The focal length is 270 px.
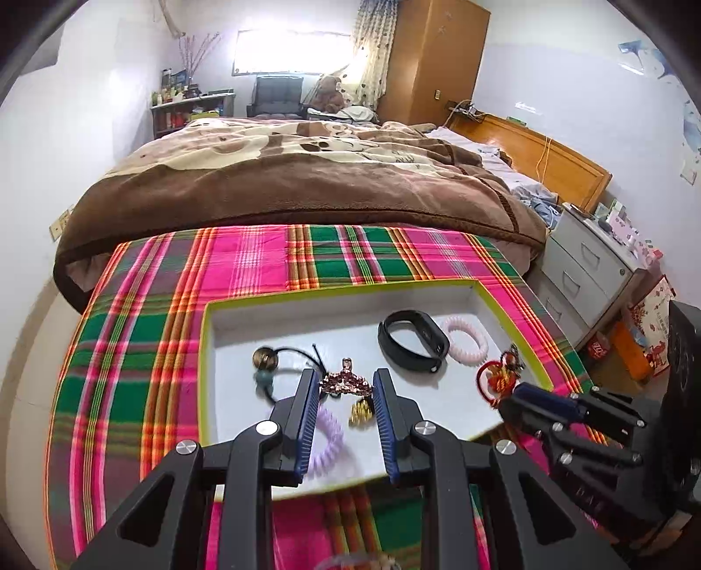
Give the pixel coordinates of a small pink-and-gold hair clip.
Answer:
(345,380)

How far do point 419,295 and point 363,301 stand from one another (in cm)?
5.9

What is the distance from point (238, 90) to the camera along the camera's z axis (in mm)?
1841

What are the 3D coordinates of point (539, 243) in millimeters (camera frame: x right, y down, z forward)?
(761, -250, 848)

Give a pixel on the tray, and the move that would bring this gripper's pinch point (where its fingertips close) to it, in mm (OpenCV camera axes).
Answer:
(342, 290), offset (-4, -48, 105)

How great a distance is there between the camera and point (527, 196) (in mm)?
972

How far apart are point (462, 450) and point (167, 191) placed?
2.387ft

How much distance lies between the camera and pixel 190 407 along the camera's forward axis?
0.166 meters

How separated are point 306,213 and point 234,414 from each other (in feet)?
1.735

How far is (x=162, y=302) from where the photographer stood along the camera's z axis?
0.229m

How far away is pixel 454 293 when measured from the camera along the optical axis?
0.909 ft

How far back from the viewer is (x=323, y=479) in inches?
5.84

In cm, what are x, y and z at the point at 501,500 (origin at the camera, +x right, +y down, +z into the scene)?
(4.1, 5.1, 4.9)

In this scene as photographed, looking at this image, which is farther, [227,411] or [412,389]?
[412,389]

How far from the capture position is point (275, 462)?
68 millimetres

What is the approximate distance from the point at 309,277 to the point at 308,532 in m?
0.236

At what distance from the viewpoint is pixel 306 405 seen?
94 millimetres

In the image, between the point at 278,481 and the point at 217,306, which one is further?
the point at 217,306
